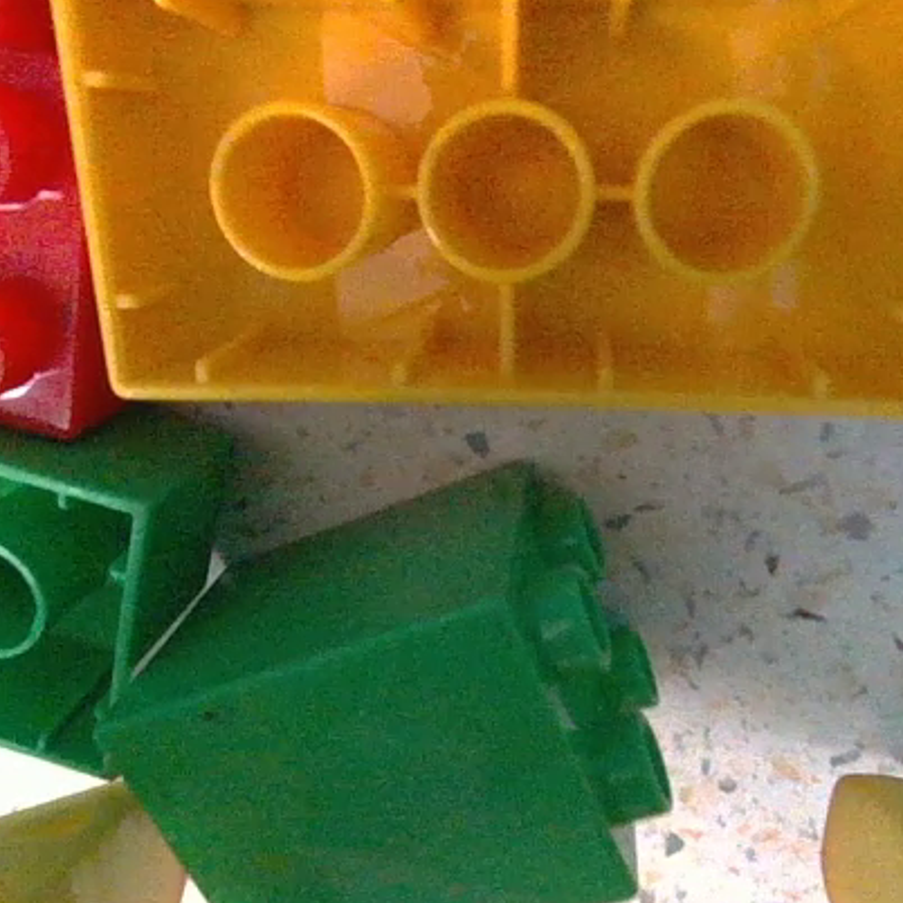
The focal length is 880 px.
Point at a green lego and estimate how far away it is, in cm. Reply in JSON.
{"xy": [387, 746], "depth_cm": 7.4}
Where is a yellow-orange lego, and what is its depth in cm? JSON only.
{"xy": [661, 178], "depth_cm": 6.8}
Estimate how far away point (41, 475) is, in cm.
7.6
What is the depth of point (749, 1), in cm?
6.8
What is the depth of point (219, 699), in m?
0.074
